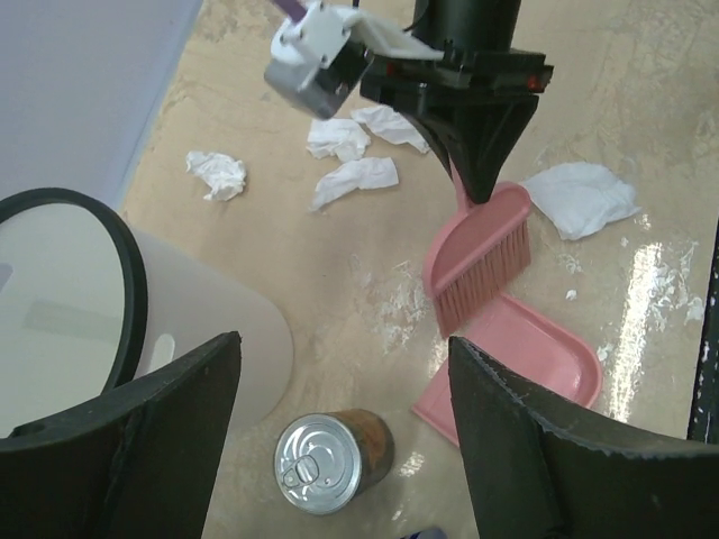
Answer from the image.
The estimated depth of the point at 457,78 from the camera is 20.9 cm.
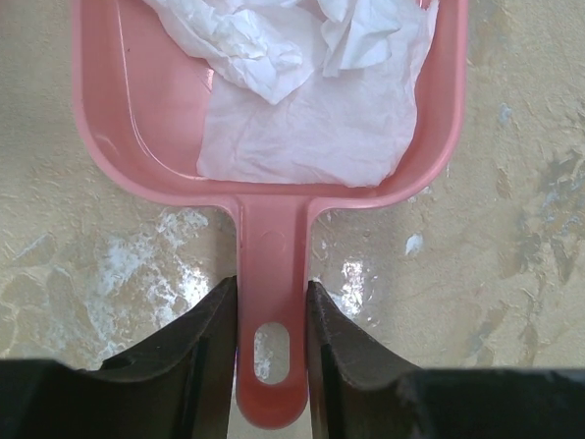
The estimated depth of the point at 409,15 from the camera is 14.7 cm.
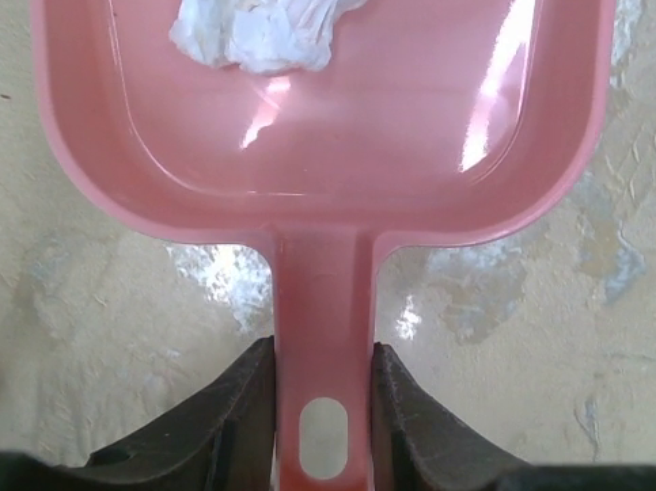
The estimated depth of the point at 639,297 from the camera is 19.2 cm.
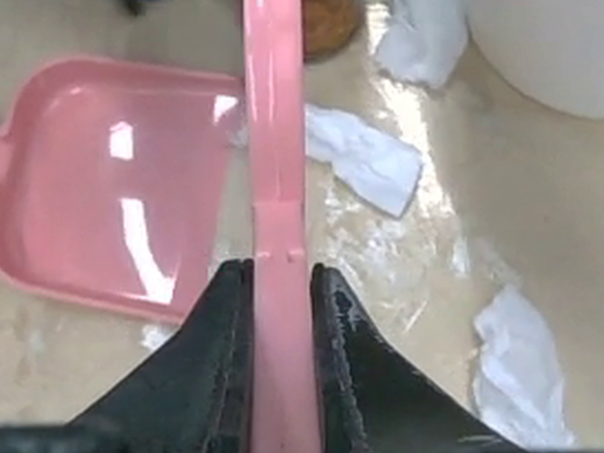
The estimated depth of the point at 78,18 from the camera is 53.0 cm.
